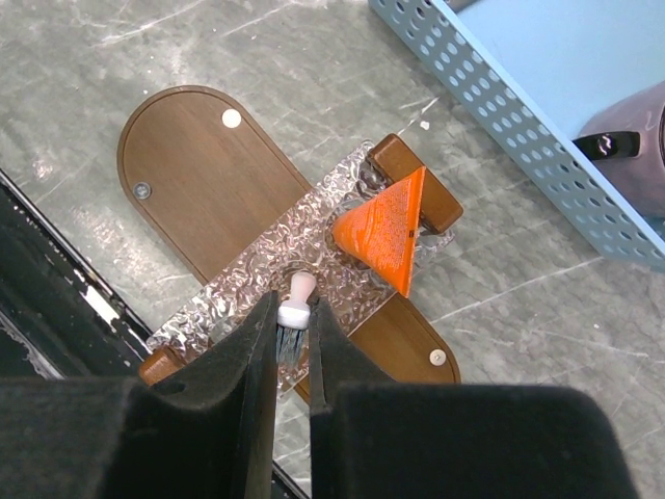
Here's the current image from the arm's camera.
How far from the camera would you say pixel (663, 277) is? Answer in a sentence.
=> I'd say 35.6 centimeters.
Depth of pixel (171, 68) from the viewer? Tell me briefly.
=> Looks like 32.7 centimeters.
How far away from the viewer does pixel (306, 20) sit? Tell me briefly.
=> About 33.2 centimeters.
